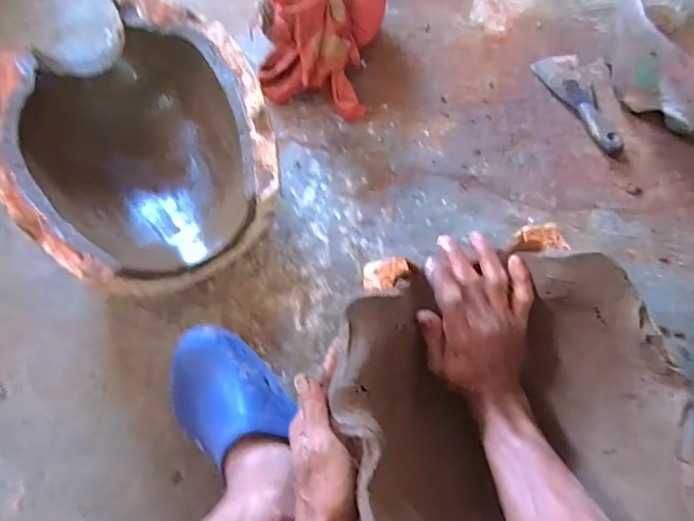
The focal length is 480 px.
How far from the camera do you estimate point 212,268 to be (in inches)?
22.17

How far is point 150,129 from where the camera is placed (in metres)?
0.637

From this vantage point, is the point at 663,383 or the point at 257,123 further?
the point at 257,123

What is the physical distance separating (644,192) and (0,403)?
837 millimetres

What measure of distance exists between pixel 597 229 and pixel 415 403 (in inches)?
13.95

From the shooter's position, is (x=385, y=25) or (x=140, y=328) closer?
(x=140, y=328)

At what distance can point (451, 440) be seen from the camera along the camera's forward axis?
0.474 m

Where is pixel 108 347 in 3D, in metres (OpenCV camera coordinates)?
(-0.286, 0.105, 0.569)

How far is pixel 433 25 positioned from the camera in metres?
0.754

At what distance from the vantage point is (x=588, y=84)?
0.704 meters

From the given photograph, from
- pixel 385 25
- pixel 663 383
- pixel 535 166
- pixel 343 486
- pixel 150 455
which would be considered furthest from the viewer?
pixel 385 25

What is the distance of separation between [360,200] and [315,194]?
62 millimetres

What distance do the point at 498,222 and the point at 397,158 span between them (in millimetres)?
164

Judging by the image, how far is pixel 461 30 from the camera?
75.4 centimetres

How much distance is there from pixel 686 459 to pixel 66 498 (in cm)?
59.1

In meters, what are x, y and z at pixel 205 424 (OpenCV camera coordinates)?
(-0.140, 0.162, 0.468)

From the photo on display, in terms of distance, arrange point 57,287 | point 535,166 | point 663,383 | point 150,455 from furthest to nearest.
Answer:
point 535,166 > point 57,287 > point 150,455 > point 663,383

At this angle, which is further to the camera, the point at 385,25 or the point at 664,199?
the point at 385,25

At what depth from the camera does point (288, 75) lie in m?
0.701

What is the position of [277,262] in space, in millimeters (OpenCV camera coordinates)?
(-89, 3, 615)

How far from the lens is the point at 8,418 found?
540 millimetres

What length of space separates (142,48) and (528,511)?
2.190 feet

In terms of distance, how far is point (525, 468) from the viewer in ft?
1.374
